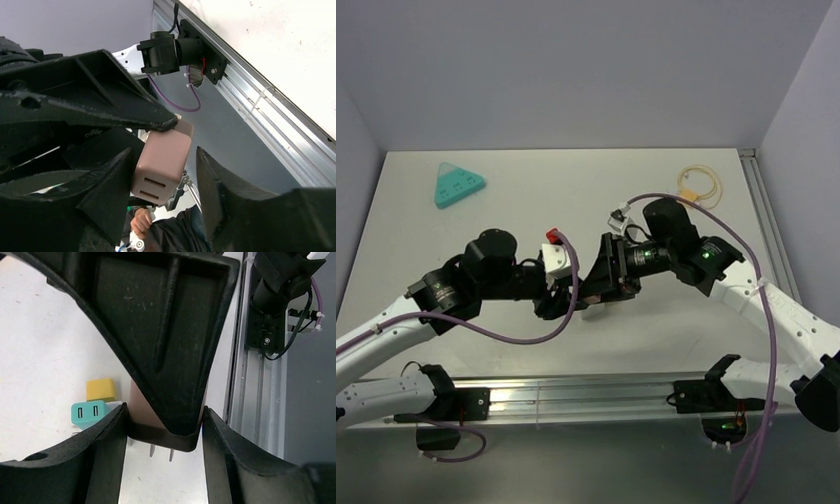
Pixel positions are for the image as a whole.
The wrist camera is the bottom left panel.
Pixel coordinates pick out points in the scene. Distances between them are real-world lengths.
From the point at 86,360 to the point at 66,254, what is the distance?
356 millimetres

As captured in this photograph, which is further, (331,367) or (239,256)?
(239,256)

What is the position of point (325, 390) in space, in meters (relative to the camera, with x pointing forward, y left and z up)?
(0.421, -0.271, -0.022)

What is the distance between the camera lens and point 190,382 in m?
0.113

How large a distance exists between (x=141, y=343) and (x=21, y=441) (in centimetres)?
36.5

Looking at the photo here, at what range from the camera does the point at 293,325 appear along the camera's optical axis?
1.516 feet

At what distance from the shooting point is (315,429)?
0.398 m

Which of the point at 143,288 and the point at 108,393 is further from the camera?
the point at 108,393

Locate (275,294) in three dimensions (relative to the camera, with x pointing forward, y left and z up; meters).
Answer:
(0.399, -0.173, 0.133)

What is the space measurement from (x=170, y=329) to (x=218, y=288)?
0.026 meters

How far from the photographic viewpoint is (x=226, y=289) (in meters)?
0.098

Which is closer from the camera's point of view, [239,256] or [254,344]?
[254,344]

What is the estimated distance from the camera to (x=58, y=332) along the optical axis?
45.4 cm

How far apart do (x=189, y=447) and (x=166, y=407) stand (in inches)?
1.39

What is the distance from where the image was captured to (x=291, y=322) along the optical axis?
0.464 metres

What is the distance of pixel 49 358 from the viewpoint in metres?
0.436

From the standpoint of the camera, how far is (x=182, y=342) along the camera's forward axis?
0.109 metres
